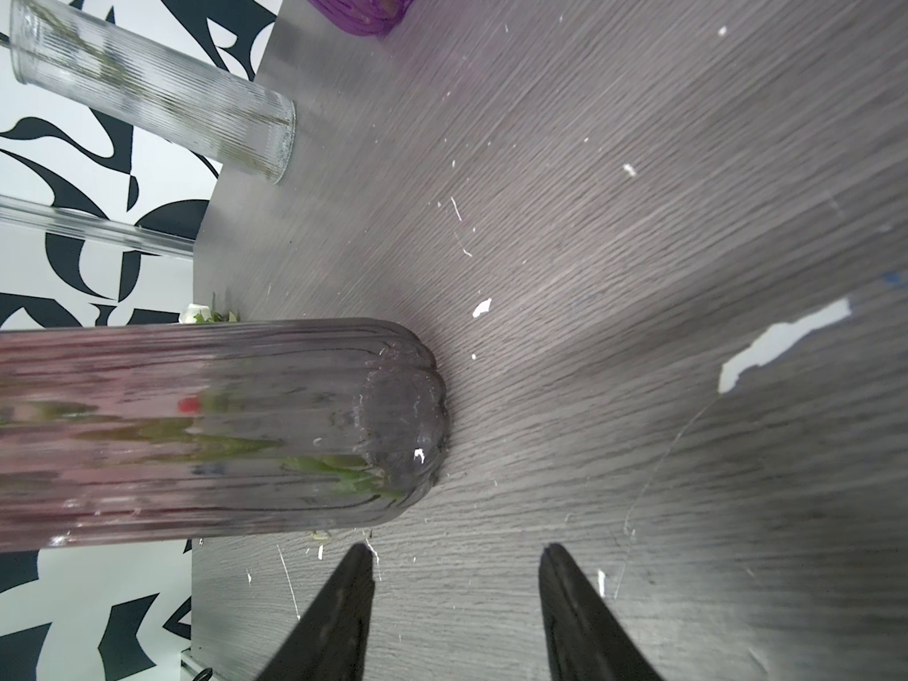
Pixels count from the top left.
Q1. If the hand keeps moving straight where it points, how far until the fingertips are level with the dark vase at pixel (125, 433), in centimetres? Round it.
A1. About 5 cm

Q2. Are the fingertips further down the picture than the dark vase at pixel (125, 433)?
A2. Yes

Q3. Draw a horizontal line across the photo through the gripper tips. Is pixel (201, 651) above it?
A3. No

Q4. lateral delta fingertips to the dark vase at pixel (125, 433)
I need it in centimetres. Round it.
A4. Left: 12 cm

